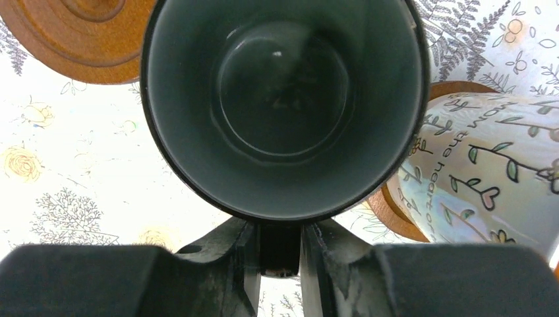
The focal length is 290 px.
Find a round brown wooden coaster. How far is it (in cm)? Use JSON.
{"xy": [80, 34], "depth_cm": 16.6}
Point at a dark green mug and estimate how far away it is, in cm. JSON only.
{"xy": [284, 82], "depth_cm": 12.3}
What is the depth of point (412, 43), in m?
0.085
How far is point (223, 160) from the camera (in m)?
0.111
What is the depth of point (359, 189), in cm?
9.0
